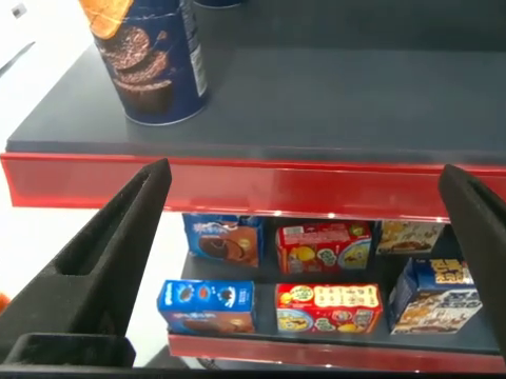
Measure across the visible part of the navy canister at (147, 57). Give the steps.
Real size ≈ 6.1 cm
Opposite edges: (105, 66), (200, 46)
Apparent size = sqrt((200 - 105)^2 + (66 - 46)^2) = 97 px
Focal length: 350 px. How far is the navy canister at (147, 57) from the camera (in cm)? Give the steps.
Depth = focal length * real size / apparent size = 350 * 6.1 / 97 = 22.0 cm
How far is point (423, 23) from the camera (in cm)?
33.8
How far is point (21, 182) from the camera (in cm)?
23.5
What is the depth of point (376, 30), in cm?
33.2
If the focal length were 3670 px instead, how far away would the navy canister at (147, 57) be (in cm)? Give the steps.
Depth = focal length * real size / apparent size = 3670 * 6.1 / 97 = 230.8 cm
